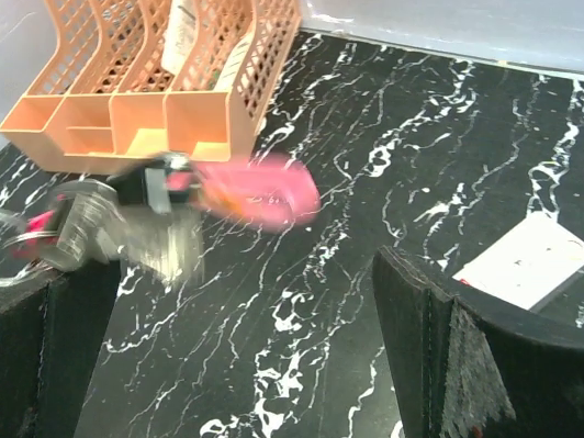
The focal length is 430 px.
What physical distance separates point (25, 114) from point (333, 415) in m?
0.537

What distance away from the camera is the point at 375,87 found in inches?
21.27

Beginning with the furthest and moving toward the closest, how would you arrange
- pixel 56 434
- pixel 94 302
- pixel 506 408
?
pixel 94 302 → pixel 56 434 → pixel 506 408

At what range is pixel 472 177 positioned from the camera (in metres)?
0.442

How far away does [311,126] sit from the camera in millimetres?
531

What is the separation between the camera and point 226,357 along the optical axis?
1.320ft

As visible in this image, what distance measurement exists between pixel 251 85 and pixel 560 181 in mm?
344

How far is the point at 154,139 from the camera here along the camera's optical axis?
0.552 meters

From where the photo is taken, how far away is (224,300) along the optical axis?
43.4 centimetres

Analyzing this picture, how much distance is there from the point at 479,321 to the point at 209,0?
1.903 ft

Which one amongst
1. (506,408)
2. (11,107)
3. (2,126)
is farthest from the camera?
(11,107)

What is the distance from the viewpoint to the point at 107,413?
400 millimetres

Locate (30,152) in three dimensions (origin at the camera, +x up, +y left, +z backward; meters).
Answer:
(0.092, 0.361, -0.570)

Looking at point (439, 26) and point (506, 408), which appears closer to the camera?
point (506, 408)

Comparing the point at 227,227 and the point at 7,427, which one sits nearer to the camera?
the point at 7,427

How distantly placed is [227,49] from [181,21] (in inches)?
2.90

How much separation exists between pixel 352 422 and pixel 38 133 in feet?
1.596

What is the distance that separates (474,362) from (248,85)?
18.74 inches

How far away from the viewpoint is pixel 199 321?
0.428 metres

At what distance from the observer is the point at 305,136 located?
524 mm

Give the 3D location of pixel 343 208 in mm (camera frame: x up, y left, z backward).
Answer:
(12, -53, -459)

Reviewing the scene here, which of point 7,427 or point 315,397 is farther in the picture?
point 315,397

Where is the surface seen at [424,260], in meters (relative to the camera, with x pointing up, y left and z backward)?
(-0.038, -0.122, -0.408)
